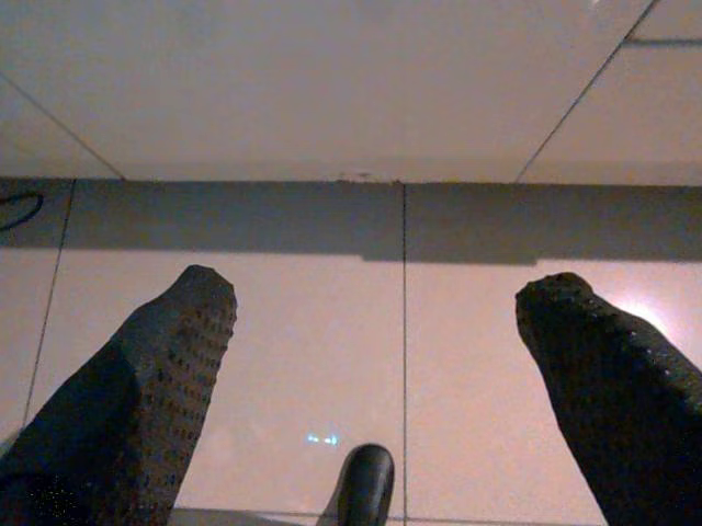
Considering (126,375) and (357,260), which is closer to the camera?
(126,375)

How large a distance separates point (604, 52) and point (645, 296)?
430mm

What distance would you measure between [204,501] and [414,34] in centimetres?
63.9

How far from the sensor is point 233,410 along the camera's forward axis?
645mm

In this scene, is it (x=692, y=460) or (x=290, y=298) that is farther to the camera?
(x=290, y=298)

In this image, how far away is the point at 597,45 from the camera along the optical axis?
38.7 cm

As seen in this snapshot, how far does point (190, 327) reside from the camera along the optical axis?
0.250ft

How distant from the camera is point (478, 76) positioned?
43.0cm

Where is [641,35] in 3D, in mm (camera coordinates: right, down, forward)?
(249, -187, 377)

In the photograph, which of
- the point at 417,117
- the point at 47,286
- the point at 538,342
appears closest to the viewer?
the point at 538,342

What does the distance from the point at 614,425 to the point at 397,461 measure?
60.4cm

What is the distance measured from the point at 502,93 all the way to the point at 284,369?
473 mm

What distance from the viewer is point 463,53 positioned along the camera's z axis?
40.1 cm

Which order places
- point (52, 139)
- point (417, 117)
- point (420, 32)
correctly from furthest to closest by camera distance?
point (52, 139) → point (417, 117) → point (420, 32)

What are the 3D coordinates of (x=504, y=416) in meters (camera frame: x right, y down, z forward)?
(0.220, 0.233, 0.628)

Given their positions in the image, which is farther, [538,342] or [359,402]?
[359,402]

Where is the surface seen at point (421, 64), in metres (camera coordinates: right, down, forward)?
(0.067, -0.180, 0.417)

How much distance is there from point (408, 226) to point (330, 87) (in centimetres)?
31.5

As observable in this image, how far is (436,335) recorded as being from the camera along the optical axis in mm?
667

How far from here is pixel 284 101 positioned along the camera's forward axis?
482 millimetres

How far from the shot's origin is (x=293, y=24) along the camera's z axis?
37.6cm

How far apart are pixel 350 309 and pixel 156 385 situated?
62.5cm

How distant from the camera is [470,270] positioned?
0.696 meters
